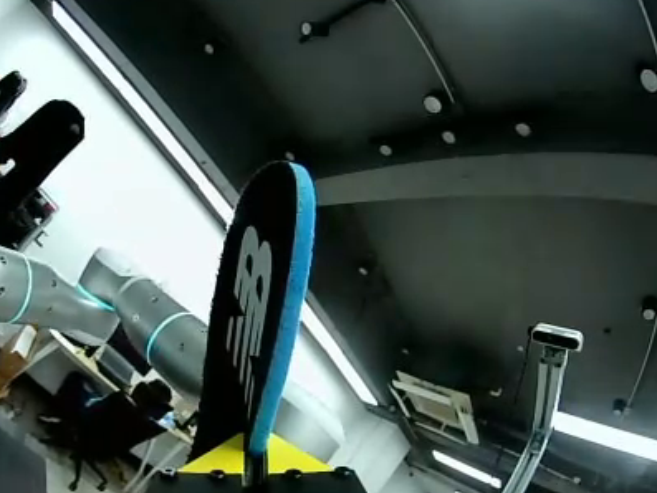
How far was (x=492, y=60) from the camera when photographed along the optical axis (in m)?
1.701

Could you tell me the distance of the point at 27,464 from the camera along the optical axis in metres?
0.480

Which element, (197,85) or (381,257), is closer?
(197,85)

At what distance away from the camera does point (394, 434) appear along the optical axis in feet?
15.170

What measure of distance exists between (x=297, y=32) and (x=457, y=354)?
3639mm

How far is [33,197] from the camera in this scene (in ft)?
6.347

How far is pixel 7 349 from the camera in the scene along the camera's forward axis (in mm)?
1567

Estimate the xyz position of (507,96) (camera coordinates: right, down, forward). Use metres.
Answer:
(1.122, -0.938, 1.806)

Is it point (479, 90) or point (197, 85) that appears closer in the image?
point (479, 90)

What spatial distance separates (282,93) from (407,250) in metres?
1.865

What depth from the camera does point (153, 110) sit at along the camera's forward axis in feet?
8.362

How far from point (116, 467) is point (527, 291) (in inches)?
158.04

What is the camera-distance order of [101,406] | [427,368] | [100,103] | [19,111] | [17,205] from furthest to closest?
[427,368] > [100,103] > [19,111] > [101,406] > [17,205]

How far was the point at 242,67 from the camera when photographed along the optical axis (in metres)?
2.881

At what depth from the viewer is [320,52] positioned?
2369 millimetres

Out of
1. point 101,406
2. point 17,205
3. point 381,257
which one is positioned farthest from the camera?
point 381,257

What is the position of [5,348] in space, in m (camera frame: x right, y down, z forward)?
(-2.305, 0.653, 1.640)

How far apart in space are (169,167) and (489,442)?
15.441 feet

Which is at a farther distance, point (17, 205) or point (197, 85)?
point (197, 85)

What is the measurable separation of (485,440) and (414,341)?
1.592 m

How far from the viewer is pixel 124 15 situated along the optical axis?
2.336 meters

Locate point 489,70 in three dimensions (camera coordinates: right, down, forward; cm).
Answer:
(100.2, -107.6, 175.9)

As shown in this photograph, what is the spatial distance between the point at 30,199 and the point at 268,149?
7.273ft
